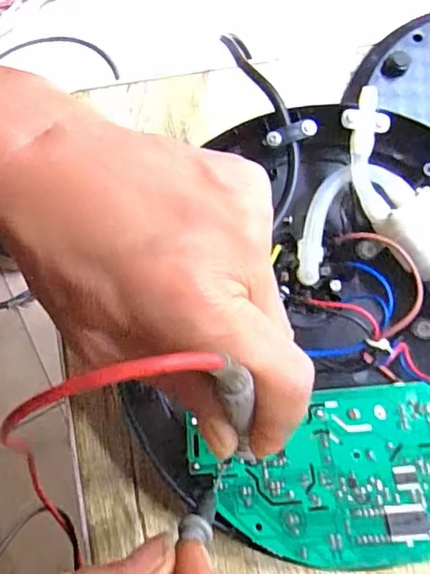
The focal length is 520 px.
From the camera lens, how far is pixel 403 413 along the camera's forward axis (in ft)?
0.898

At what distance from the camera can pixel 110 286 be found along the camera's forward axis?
0.154 m

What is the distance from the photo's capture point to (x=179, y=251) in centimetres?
15.2

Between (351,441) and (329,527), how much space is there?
3.8 centimetres

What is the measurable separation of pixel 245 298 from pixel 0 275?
695mm

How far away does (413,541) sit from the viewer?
25.7cm

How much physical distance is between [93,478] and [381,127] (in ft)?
0.782

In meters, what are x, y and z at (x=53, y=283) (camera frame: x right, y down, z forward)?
(-0.051, -0.002, 0.165)

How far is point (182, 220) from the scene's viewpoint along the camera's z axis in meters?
0.157

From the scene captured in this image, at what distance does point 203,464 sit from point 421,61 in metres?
0.282

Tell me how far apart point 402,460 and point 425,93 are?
0.730 ft

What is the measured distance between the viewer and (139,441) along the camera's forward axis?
297 mm

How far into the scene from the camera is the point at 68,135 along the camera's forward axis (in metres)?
0.172

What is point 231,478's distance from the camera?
0.267 m

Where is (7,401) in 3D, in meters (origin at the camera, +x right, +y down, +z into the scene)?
(-0.291, 0.151, 0.749)

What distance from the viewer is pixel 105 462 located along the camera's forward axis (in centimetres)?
29.6

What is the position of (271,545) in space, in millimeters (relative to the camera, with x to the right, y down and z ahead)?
(24, 113, 259)
